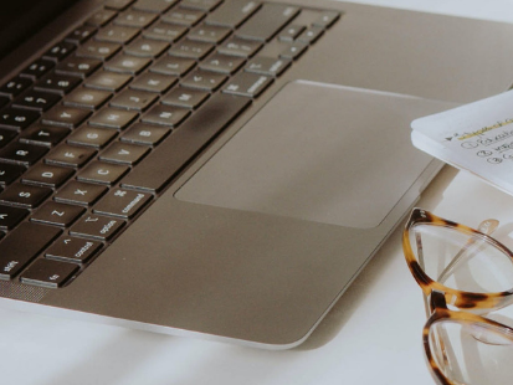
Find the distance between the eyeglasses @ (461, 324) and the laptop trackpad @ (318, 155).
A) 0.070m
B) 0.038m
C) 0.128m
C)
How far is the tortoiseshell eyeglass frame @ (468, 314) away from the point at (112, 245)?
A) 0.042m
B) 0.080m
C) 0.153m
C)
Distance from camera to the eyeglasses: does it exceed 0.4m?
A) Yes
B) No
A)
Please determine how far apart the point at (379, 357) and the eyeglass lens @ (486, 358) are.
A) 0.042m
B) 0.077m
A)
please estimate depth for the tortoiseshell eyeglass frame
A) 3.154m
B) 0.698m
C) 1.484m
B)
